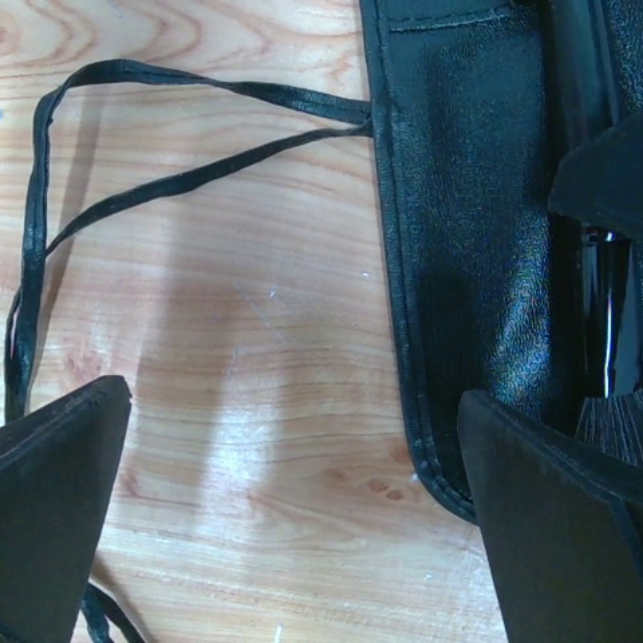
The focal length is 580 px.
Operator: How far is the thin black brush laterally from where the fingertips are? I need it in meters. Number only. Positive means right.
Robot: 0.084
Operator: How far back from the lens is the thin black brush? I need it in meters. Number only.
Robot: 0.145
